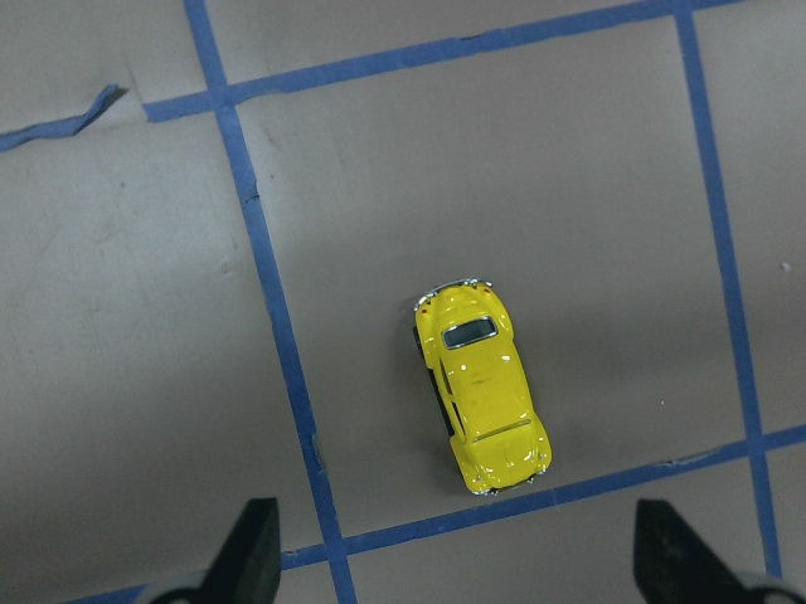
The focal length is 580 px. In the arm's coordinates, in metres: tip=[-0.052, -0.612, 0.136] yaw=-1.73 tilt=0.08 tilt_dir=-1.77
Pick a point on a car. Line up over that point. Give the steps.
Car: at (462, 326)
Spot straight below the gripper: (409, 385)
Gap right in the picture ≈ 0.023 m
Gap up in the picture ≈ 0.035 m
Picture right, in the arm's axes = (cos(yaw), sin(yaw)) = (cos(-1.73), sin(-1.73)) = (-0.159, -0.987)
Picture up, in the arm's axes = (-sin(yaw), cos(yaw)) = (0.987, -0.159)
Move = gap right × picture right + gap up × picture up = 0.023 × (-0.159, -0.987) + 0.035 × (0.987, -0.159) = (0.031, -0.028) m
Target = tip + move = (-0.052, -0.612) + (0.031, -0.028) = (-0.021, -0.640) m
Length of the move = √(0.031² + (-0.028)²) = 0.042 m
Already lined up (within 0.02 m)? 0.042 ≥ 0.02, so no
